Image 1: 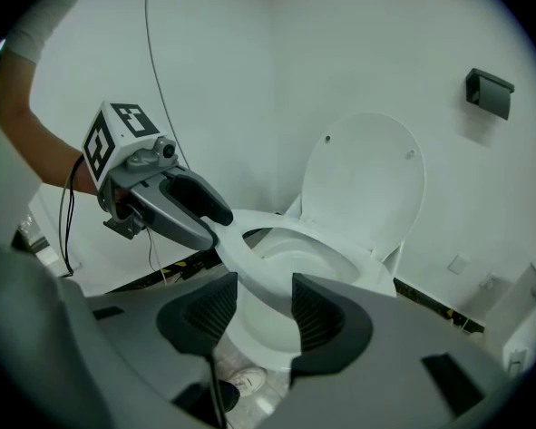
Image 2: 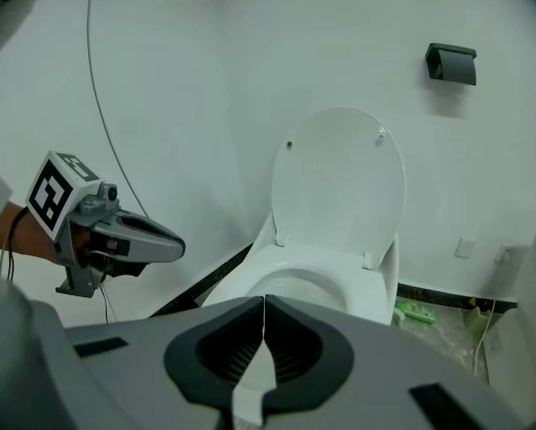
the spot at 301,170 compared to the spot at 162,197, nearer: the spot at 301,170
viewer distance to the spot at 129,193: 55.0 centimetres
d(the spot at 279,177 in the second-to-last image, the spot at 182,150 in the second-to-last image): 71.7 centimetres
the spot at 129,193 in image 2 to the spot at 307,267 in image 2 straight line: 77.3 centimetres
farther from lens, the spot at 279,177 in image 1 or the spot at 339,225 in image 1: the spot at 279,177 in image 1
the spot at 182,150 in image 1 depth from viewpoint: 60.0 centimetres
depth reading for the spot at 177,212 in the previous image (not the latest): 11.7 centimetres
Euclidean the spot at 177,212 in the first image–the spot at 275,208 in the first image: 116.0 centimetres
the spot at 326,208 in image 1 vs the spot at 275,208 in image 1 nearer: the spot at 326,208 in image 1
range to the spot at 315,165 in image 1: 46.1 centimetres
